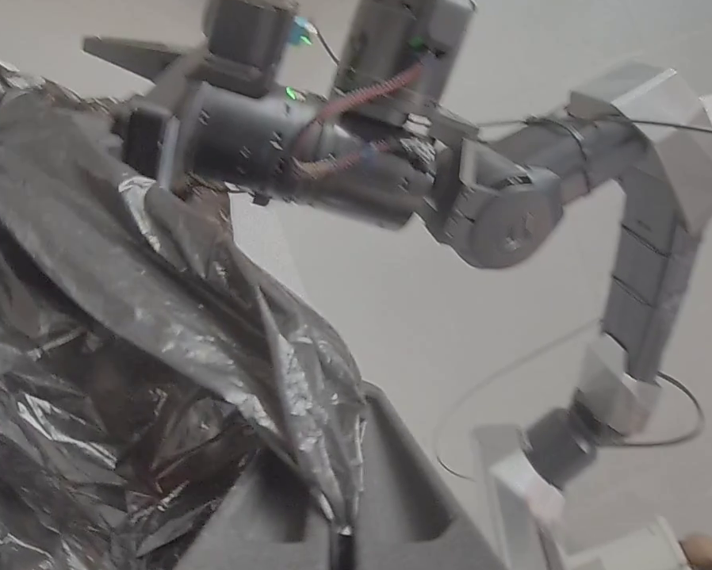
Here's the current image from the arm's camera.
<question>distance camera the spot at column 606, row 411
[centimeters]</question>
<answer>42.8 cm</answer>
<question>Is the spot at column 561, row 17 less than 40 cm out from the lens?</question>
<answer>no</answer>
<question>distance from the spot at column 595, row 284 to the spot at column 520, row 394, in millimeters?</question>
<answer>399 mm</answer>
